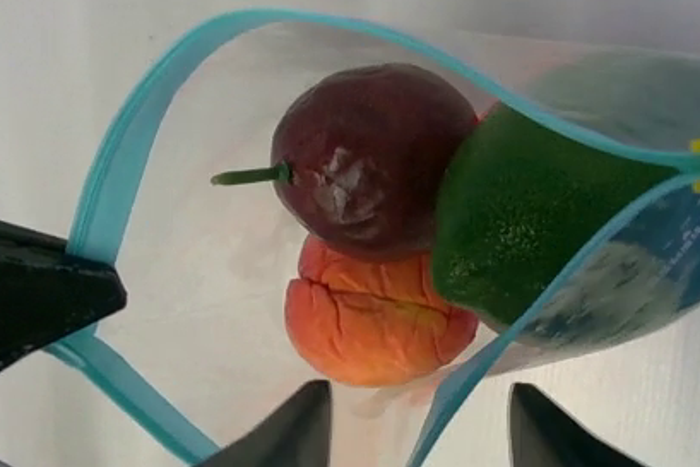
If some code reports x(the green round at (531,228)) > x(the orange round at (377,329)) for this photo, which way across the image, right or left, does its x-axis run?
right

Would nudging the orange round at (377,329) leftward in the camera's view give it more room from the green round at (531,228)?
yes

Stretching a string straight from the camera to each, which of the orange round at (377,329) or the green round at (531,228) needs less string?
the green round

